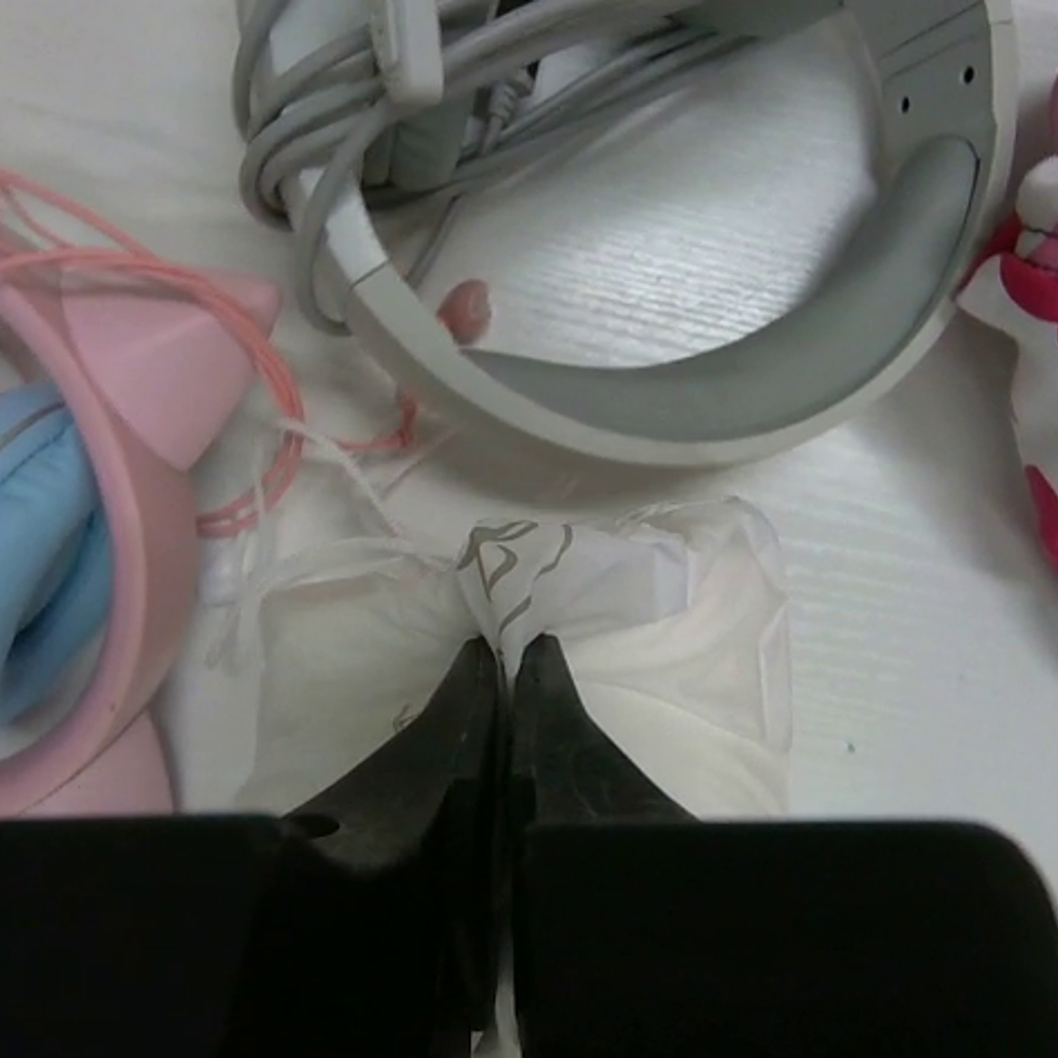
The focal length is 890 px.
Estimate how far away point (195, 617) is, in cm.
25.6
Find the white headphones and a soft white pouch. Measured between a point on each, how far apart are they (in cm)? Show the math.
White headphones: at (733, 402), depth: about 21.1 cm
Soft white pouch: at (664, 601), depth: about 16.3 cm
Offset across the image: about 5.0 cm
Depth offset = 21.1 - 16.3 = 4.8 cm
Straight-line distance = sqrt(offset across the image^2 + depth offset^2) = sqrt(5.0^2 + 4.8^2) = 6.9 cm
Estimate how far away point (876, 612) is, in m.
0.263
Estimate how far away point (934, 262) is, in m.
0.221
